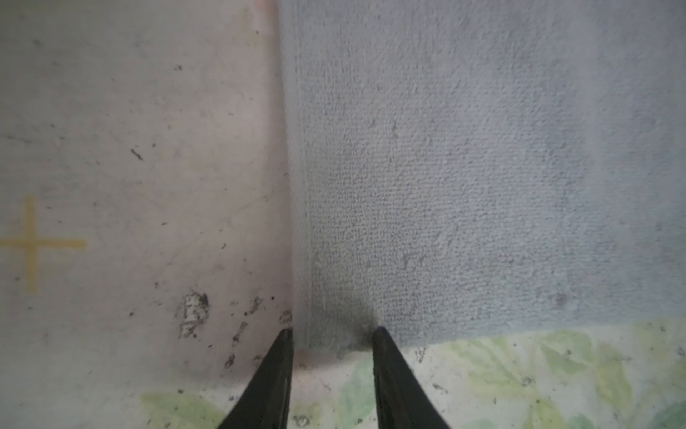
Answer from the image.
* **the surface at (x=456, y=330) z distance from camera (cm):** 11.0
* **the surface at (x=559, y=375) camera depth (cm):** 12.6
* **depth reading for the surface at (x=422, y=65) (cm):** 9.2
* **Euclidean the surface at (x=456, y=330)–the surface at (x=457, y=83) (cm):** 9.9
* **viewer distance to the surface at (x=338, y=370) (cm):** 10.8
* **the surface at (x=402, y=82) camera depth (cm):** 9.2
